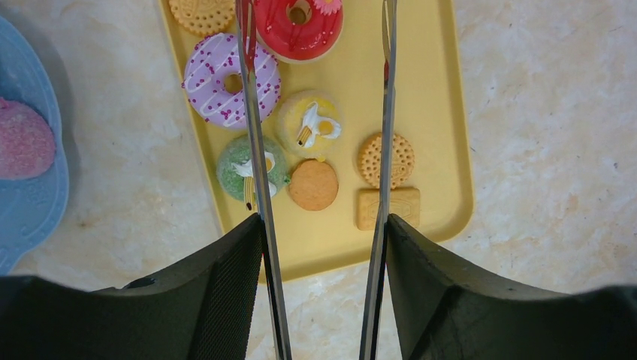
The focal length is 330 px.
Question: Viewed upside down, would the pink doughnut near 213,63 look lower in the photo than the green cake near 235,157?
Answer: Yes

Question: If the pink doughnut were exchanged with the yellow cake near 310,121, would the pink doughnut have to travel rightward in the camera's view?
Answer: Yes

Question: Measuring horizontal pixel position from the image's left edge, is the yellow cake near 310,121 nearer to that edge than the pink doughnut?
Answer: No

